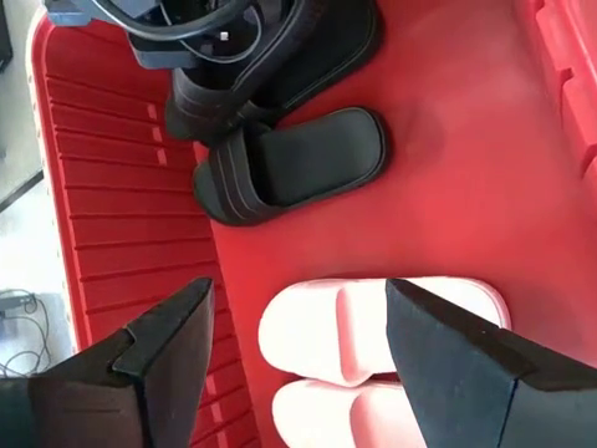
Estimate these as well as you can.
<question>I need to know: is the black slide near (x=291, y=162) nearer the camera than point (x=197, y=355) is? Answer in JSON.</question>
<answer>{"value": false}</answer>
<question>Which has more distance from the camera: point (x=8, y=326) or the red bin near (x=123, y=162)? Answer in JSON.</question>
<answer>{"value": "point (x=8, y=326)"}</answer>
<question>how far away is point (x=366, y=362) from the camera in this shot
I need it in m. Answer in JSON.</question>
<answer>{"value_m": 0.394}</answer>
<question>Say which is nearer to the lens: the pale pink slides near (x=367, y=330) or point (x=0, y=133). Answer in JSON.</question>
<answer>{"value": "pale pink slides near (x=367, y=330)"}</answer>
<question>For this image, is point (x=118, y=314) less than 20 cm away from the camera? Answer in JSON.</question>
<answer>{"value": false}</answer>
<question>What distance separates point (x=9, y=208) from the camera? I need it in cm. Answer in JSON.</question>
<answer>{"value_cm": 304.1}</answer>
